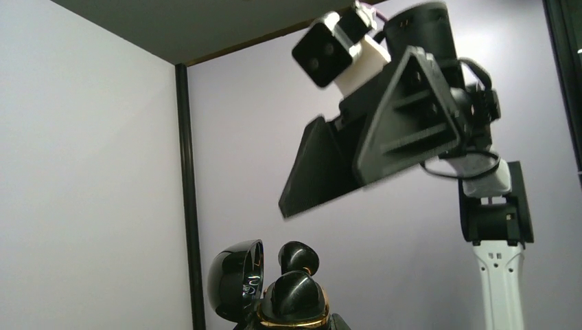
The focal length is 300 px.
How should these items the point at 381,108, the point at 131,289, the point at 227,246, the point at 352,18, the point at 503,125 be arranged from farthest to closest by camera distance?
the point at 227,246, the point at 131,289, the point at 503,125, the point at 352,18, the point at 381,108

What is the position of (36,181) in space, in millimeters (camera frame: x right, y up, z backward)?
(-506, -28, -580)

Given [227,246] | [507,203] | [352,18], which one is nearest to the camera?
[352,18]

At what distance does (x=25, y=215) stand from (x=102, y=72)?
1.226 feet

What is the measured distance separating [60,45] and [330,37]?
2.347ft

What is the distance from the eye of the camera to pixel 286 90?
2.875 ft

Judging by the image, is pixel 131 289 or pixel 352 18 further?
pixel 131 289

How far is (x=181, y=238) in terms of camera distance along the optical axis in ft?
3.014

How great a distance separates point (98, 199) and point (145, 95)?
12.85 inches

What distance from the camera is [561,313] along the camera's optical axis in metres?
0.615

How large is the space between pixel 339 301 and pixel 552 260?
0.479 metres

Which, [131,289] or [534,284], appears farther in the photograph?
[131,289]

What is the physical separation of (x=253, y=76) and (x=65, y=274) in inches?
26.94

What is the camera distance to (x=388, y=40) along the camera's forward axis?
28.2 centimetres

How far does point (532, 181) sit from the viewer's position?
2.112 feet

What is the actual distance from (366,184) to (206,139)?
0.895 metres

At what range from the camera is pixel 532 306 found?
2.070ft

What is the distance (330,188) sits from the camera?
0.210 m

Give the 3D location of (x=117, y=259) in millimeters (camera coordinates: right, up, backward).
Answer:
(-427, -223, -719)

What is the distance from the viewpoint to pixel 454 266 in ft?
2.256

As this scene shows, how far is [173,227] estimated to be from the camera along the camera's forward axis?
89.6cm

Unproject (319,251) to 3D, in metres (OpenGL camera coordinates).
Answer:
(0.070, -0.228, -0.807)

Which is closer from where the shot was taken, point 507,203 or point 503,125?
point 507,203
